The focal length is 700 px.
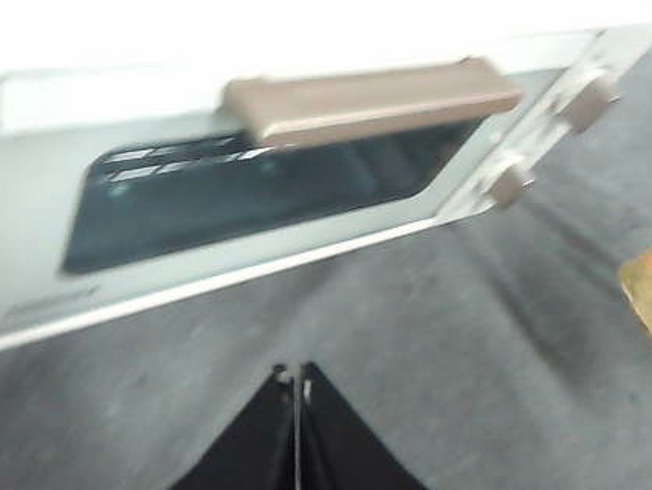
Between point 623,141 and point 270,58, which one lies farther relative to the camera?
point 623,141

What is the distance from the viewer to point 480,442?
43.4cm

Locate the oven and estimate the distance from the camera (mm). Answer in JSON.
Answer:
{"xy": [257, 30], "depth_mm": 235}

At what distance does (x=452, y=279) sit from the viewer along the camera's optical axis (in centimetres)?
50.5

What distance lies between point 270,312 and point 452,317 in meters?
0.134

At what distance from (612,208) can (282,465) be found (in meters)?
0.611

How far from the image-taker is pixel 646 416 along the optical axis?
0.507 metres

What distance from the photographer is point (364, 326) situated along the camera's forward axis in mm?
449

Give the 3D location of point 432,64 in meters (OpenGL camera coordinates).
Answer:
(0.045, 0.075, -0.293)

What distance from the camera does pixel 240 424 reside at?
0.096 m

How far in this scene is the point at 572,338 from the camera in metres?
0.521

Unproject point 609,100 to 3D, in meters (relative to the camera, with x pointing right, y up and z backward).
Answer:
(0.157, 0.081, -0.395)

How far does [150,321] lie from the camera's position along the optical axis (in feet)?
1.282

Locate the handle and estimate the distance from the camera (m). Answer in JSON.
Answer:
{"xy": [367, 100], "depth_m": 0.257}

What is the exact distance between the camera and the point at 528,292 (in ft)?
1.739

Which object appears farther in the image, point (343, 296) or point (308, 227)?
point (343, 296)

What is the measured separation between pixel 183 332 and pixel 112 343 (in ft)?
0.131

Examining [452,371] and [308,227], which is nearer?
[308,227]

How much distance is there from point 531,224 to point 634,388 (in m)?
0.144
